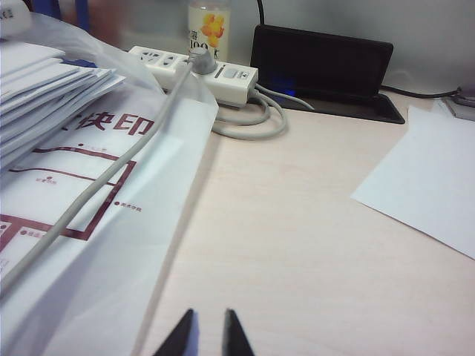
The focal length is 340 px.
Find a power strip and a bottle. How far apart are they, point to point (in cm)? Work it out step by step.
Power strip: at (230, 83), depth ~ 45.4 cm
Bottle: at (208, 15), depth ~ 48.7 cm
Offset in the image plane ~ 11.2 cm
Depth offset = 48.7 - 45.4 = 3.3 cm
Straight-line distance = sqrt(offset in the image plane**2 + depth offset**2) = sqrt(11.2**2 + 3.3**2) = 11.7 cm
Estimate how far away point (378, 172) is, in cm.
39.5
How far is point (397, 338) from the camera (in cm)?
23.1
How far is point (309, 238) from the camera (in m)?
0.297
